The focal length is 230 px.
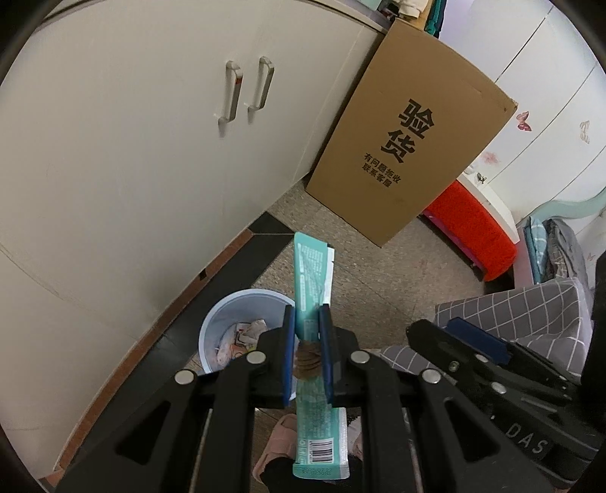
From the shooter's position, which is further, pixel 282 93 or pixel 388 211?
pixel 388 211

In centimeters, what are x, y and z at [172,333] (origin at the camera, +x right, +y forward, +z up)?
(-40.1, 59.7, -24.5)

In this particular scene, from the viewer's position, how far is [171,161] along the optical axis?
0.267 meters

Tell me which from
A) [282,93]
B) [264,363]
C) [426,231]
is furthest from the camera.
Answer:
[426,231]

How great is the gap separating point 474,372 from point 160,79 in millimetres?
331

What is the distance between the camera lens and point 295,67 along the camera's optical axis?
0.332 meters

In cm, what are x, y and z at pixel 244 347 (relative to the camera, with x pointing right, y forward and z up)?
(-16.7, 59.3, -26.0)

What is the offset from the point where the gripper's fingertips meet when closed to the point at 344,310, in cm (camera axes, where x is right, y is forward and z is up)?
(14.2, 68.5, -16.9)

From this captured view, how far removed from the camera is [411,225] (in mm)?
1175

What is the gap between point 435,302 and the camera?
98.6 centimetres

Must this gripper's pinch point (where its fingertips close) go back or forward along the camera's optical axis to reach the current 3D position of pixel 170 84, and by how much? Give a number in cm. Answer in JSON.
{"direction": "forward", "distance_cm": 4.2}

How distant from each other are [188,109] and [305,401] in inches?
12.66

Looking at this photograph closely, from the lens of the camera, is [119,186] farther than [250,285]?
No

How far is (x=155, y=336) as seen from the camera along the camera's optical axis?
22.17 inches

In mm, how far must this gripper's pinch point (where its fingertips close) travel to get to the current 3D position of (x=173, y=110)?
268

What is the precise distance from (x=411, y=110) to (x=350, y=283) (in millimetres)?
652

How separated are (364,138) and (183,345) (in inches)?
35.04

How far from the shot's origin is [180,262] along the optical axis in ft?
1.605

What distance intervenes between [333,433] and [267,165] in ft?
1.929

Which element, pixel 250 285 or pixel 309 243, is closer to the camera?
pixel 309 243

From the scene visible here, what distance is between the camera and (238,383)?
0.064 meters

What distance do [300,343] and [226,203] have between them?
479 mm

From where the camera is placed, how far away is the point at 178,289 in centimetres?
57.1

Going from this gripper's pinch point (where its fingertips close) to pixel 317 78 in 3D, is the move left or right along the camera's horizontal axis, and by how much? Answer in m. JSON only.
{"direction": "right", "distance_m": 0.030}

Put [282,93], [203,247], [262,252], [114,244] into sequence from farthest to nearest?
[262,252] → [203,247] → [282,93] → [114,244]

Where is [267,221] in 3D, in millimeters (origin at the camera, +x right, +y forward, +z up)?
(-142, 890, 122)

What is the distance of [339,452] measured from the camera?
3.68 inches
